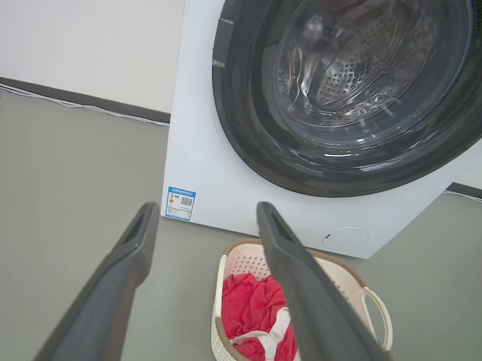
**Question:** Could you tell me whether the blue-edged white label located at <179, 203> would fit into a gap 120 millimeters wide? Answer in JSON.
**Answer:** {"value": true}

**Question:** How far does the basket located at <242, 259> lie from the point of view of this shot, in mm? Answer in JSON.
**Answer:** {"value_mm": 513}

**Question:** Is the blue-edged white label located at <179, 203> nearer to the camera than the white washer located at <351, 156>, or the other way round? Answer in JSON.
**Answer:** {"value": "white washer"}

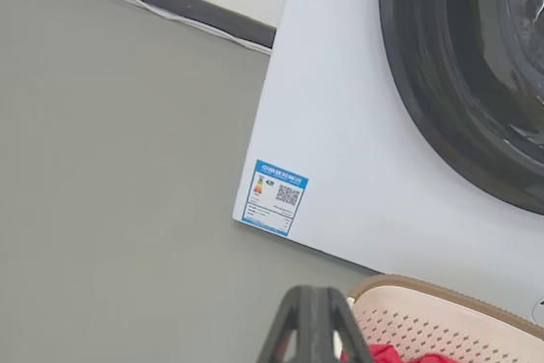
**Question:** How far does the white washer located at <351, 186> lie from the point of view of this shot, in mm? Answer in JSON.
**Answer:** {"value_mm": 570}

